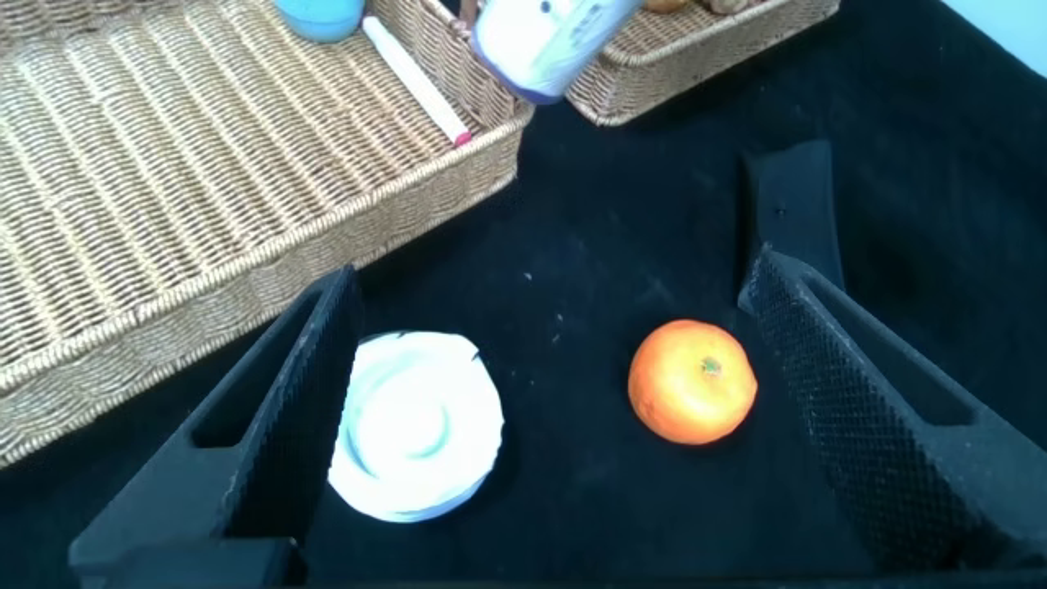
Is the orange located at (692, 382)'s width under 4 centimeters? (Y/N)
=> N
Let me know the depth of the orange located at (692, 382).
=> 30.4 centimeters
What's the 3D distance the white pen located at (414, 82) to the orange located at (692, 382)?
=> 30.5 centimeters
